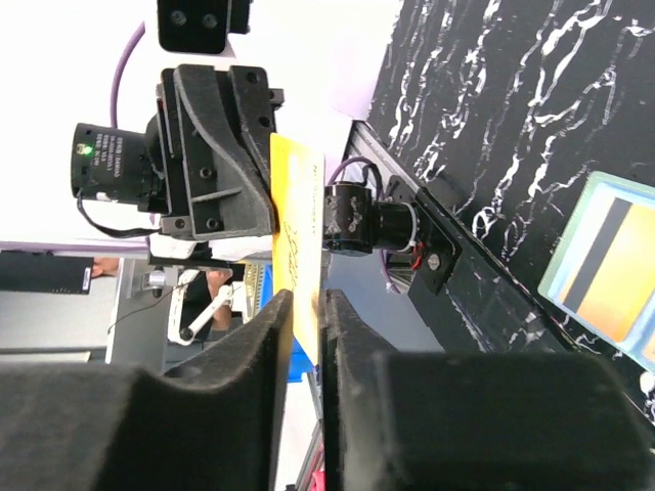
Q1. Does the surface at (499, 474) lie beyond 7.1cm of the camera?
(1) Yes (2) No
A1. (2) No

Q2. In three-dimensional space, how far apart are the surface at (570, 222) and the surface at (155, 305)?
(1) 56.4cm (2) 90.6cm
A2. (2) 90.6cm

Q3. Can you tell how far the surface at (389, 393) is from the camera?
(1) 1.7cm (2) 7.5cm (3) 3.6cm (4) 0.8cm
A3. (3) 3.6cm

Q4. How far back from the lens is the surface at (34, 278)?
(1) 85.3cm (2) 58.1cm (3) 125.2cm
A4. (1) 85.3cm

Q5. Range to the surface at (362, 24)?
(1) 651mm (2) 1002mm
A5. (1) 651mm

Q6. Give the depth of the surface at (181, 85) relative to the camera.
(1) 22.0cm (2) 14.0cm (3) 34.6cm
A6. (1) 22.0cm

